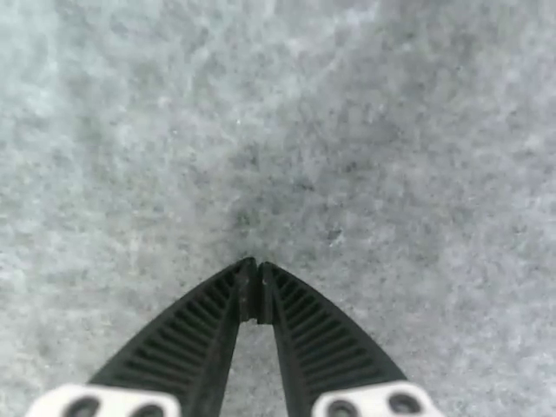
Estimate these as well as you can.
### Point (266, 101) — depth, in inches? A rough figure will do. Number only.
5

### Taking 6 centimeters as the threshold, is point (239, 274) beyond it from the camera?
Yes

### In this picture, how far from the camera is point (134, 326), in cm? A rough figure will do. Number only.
13

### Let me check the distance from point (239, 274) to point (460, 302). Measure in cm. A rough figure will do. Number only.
8

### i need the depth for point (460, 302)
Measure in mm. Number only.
135

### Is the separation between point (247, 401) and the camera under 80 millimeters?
No

